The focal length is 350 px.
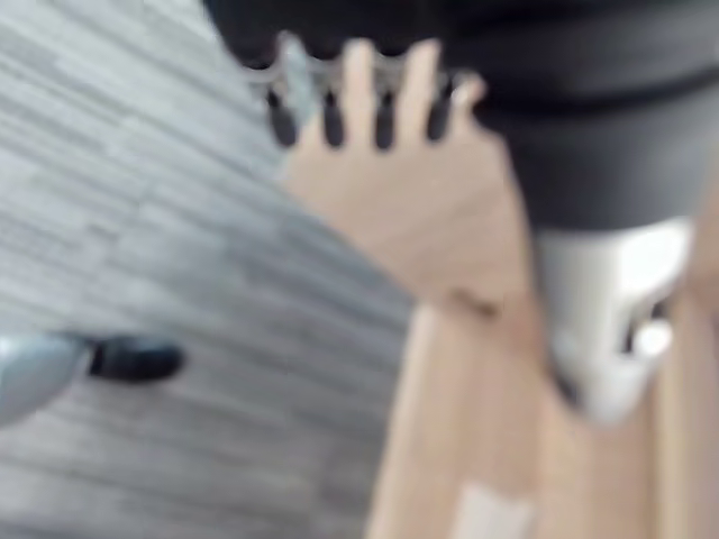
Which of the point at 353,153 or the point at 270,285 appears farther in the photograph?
the point at 270,285

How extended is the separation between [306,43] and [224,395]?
1.823 ft

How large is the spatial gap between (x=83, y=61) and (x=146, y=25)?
131 millimetres

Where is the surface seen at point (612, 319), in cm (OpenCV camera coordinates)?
(8.4, 1.0, 12.0)

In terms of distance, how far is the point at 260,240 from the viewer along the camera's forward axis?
0.615 m

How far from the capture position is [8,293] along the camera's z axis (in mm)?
457

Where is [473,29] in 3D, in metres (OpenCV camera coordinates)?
(0.024, -0.059, 0.080)

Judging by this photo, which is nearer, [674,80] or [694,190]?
[674,80]

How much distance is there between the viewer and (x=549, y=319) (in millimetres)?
110

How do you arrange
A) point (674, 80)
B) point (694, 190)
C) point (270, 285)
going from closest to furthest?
point (674, 80)
point (694, 190)
point (270, 285)

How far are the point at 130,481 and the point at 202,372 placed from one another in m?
0.166

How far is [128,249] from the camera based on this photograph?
0.529m

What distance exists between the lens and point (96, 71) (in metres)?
0.562

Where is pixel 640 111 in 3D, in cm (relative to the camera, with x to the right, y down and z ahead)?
(5.9, -3.8, 7.5)

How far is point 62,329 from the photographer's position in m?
0.474

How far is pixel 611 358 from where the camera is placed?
0.451ft

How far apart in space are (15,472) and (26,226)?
32.2 cm

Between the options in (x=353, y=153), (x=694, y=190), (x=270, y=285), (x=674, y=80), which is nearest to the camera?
(x=674, y=80)

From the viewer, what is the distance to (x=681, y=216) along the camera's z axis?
97 mm

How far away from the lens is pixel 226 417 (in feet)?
1.795

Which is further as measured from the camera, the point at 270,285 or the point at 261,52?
the point at 270,285

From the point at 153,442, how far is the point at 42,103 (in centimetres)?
53.0

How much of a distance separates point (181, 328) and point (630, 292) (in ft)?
1.849
